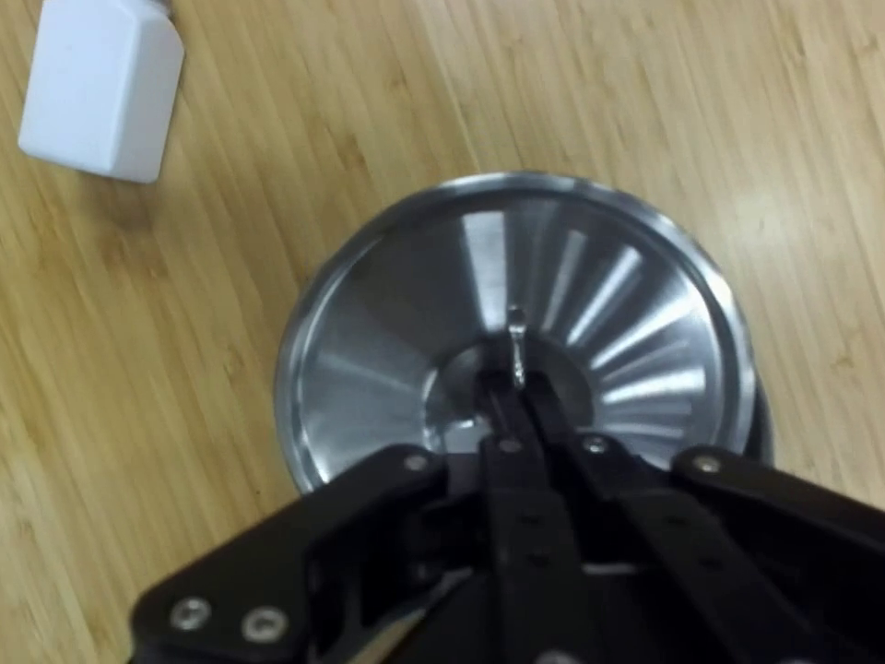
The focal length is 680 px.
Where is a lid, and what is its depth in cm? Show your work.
Pixel: (489, 276)
Edge pixels: (283, 339), (741, 313)
Span in pixels = sqrt((741 - 283)^2 + (339 - 313)^2) = 459 px
True span ≈ 11.7 cm
Distance = focal length * true span / span in pixels = 680 * 11.7 / 459 = 17.3 cm
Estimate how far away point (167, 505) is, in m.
0.285
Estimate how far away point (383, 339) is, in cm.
17.8
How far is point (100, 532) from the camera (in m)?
0.292
